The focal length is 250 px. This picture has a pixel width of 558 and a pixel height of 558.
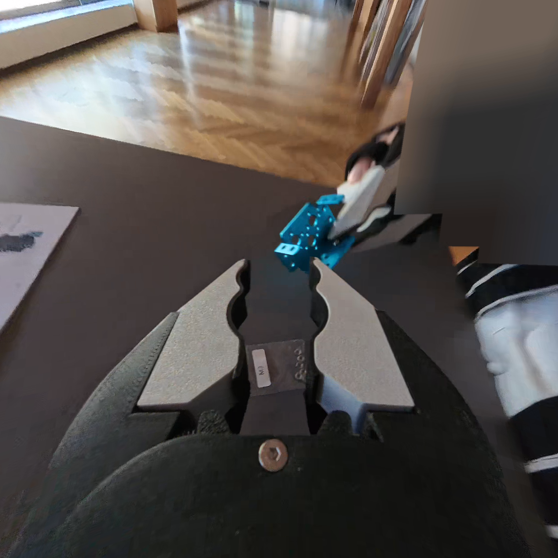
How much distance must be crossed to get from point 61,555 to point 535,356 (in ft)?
0.915

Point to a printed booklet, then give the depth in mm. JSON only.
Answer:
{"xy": [22, 253], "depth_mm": 228}

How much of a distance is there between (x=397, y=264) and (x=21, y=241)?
1.266 feet

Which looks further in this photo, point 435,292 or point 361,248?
point 435,292

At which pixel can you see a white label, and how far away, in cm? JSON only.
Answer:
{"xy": [261, 368], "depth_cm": 19.5}

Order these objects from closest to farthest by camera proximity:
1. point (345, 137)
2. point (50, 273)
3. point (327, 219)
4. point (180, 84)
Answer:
1. point (327, 219)
2. point (50, 273)
3. point (345, 137)
4. point (180, 84)

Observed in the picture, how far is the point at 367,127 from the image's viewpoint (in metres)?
3.237

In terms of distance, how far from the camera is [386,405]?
0.062 meters

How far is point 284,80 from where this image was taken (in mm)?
3810

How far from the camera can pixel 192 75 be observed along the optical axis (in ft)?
11.262

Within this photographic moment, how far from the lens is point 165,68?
3447 mm

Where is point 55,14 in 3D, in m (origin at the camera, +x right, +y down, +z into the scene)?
(-2.853, -3.383, 3.234)

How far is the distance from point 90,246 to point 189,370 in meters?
0.241

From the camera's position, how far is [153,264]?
24.1 centimetres

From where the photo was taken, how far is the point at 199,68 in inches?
141.20

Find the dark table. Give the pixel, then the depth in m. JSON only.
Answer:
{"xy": [146, 212], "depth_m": 0.282}

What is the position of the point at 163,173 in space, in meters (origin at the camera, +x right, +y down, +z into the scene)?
(-0.154, -0.141, 0.332)

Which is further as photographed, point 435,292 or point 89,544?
point 435,292

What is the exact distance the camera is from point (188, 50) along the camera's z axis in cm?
400.1

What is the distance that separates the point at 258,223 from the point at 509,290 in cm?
25.4
